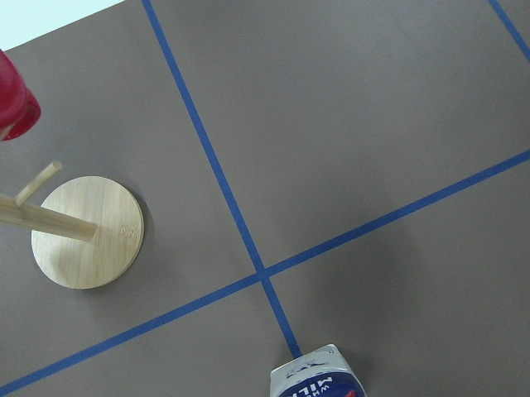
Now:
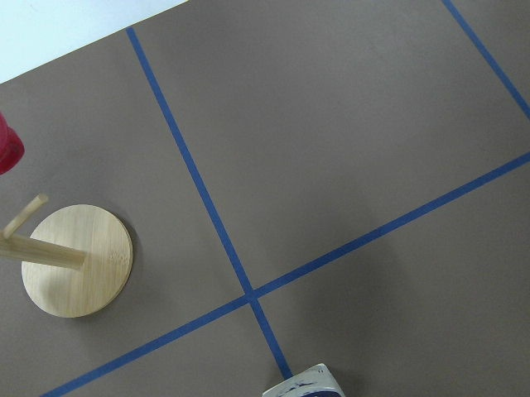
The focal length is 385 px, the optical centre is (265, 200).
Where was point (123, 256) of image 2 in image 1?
[134, 230]
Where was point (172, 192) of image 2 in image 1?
[185, 166]
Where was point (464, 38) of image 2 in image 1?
[493, 16]
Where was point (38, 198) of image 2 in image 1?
[52, 165]
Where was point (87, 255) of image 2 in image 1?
[98, 227]
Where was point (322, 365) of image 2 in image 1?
[332, 345]
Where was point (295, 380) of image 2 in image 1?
[305, 359]
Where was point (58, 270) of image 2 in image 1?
[68, 241]
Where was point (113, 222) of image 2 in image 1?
[125, 195]
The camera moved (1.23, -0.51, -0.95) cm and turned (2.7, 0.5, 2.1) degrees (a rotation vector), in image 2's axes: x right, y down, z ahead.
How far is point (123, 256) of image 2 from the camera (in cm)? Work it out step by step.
In image 1: (134, 230)
Lens distortion: small
With the camera's turn undone = (134, 230) rotated by (-2.7, -0.5, -2.1) degrees = (131, 253)
Disparity in x = 131 − 123 = 8 px, too small to triangulate
Estimated depth ≈ 43.8 cm
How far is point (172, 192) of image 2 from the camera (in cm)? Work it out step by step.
In image 1: (185, 166)
Lens distortion: small
With the camera's turn undone = (185, 166) rotated by (-2.7, -0.5, -2.1) degrees = (181, 187)
Disparity in x = 181 − 172 = 9 px, too small to triangulate
Estimated depth ≈ 46.6 cm
